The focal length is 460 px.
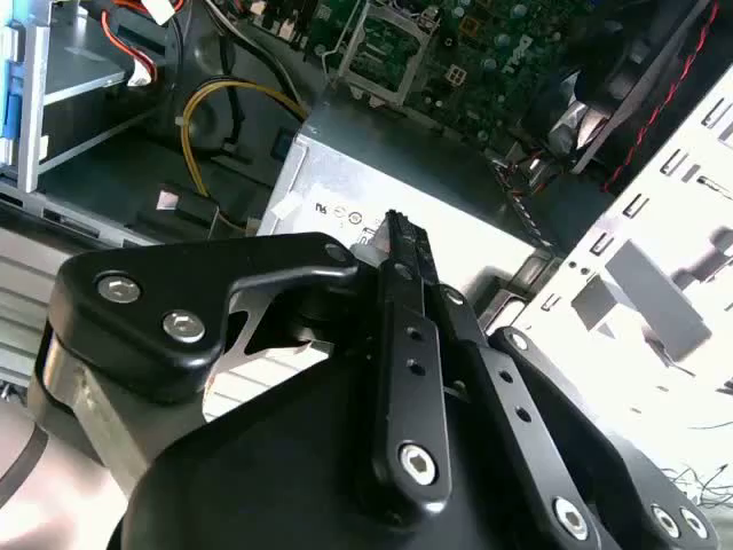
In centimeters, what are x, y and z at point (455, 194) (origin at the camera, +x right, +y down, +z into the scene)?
(4.7, -4.0, 23.6)

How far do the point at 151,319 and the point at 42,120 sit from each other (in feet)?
0.644

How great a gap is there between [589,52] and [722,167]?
0.668 ft

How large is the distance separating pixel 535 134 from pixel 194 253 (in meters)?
0.229

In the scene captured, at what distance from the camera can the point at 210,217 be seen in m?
0.228

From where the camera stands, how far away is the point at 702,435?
68.80 inches

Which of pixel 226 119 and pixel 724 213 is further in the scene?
pixel 724 213

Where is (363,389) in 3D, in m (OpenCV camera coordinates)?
(0.000, 0.022, 0.084)

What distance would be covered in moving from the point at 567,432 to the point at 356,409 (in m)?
0.051

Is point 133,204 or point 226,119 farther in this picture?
point 226,119

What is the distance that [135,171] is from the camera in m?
0.312

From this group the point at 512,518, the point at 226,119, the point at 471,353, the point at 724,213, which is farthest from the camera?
the point at 724,213

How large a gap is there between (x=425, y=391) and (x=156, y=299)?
0.049 meters

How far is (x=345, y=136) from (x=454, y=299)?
0.433 ft

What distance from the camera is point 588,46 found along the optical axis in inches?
10.01

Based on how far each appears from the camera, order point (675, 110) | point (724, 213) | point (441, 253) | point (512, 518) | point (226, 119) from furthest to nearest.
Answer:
point (724, 213)
point (226, 119)
point (441, 253)
point (675, 110)
point (512, 518)

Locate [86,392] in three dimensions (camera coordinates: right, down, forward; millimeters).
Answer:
(-47, 20, 76)

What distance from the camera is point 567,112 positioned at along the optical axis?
25.4 cm

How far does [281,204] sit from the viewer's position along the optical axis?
8.64 inches

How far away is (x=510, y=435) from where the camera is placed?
0.078 metres

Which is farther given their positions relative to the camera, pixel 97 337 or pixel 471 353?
pixel 471 353

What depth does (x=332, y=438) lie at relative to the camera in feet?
0.235

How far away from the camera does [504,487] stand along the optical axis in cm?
7.3
